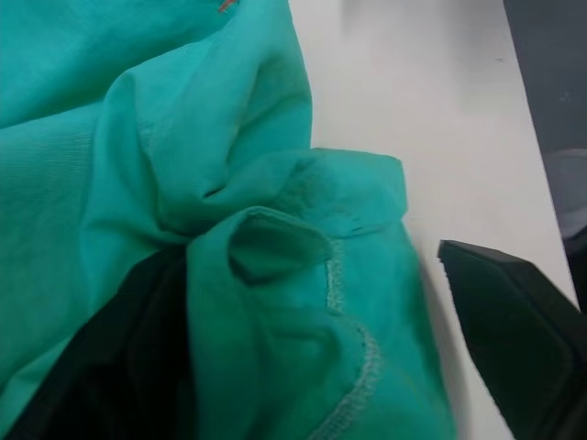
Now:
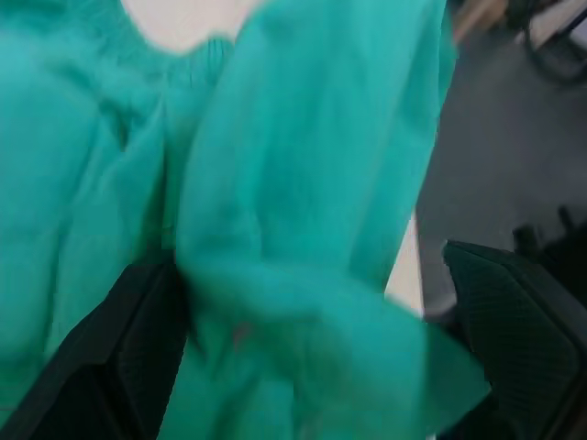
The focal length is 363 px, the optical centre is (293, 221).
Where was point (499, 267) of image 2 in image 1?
on the gripper
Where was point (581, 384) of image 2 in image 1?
on the gripper
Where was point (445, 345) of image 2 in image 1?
moved
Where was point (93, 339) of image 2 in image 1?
on the gripper
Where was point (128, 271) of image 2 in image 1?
on the gripper
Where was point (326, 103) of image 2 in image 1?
out of view
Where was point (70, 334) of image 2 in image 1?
on the gripper
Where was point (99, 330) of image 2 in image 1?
on the gripper
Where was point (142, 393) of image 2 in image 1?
on the gripper
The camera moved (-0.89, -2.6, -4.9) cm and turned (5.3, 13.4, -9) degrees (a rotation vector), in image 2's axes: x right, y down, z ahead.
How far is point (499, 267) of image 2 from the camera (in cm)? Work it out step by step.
Same point in image 1: it moves with the camera, so can't triangulate
Depth by eye ≈ 7.8 cm
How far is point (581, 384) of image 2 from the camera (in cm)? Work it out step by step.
Same point in image 1: it moves with the camera, so can't triangulate
Depth by eye ≈ 5.7 cm
